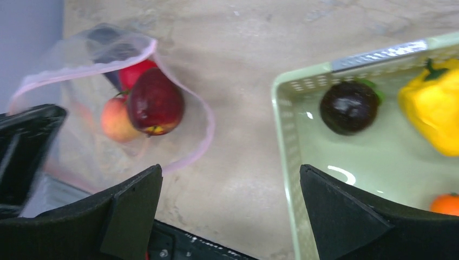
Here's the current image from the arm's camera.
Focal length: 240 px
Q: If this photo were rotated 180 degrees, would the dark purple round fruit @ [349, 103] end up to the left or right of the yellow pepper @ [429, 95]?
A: Right
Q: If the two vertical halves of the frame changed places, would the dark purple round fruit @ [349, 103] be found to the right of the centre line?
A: No
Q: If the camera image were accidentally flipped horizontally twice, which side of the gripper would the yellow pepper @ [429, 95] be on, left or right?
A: Right
